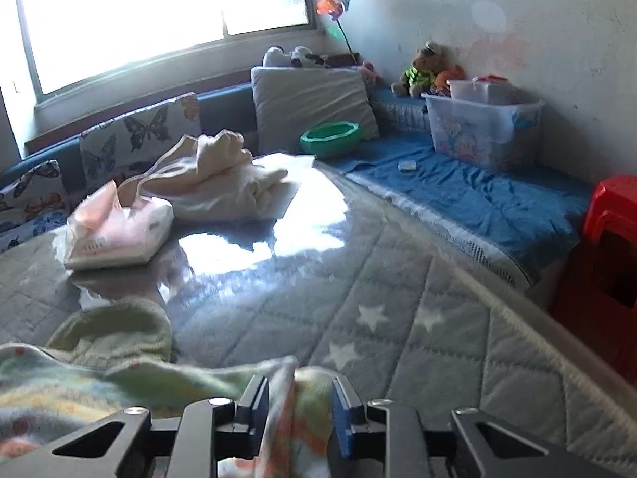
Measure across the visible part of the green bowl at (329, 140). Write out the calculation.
True size ≈ 25.2 cm
Opposite edges: (301, 145), (360, 134)
Size in pixels = √((360 - 301)² + (145 - 134)²) = 60 px
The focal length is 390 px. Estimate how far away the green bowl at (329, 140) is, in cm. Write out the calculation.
Distance from the camera = focal length · true size / size in pixels = 390 · 25.2 / 60 = 163.8 cm
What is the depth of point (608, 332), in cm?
85.2
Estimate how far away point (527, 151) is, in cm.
116.9
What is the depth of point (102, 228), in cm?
34.9
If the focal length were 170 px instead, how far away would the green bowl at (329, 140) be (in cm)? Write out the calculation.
Distance from the camera = focal length · true size / size in pixels = 170 · 25.2 / 60 = 71.4 cm
